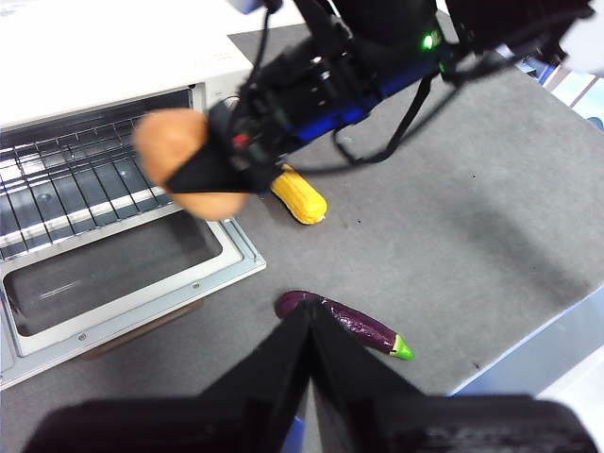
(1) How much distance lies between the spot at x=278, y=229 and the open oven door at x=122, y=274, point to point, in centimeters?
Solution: 20.9 centimeters
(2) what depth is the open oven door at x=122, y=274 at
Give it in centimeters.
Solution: 52.6 centimeters
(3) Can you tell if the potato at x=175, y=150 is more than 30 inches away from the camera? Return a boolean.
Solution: False
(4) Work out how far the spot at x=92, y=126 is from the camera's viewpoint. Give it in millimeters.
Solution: 589 millimeters
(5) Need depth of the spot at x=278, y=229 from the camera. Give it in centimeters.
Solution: 60.5 centimeters
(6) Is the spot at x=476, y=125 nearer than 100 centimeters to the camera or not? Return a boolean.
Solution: True
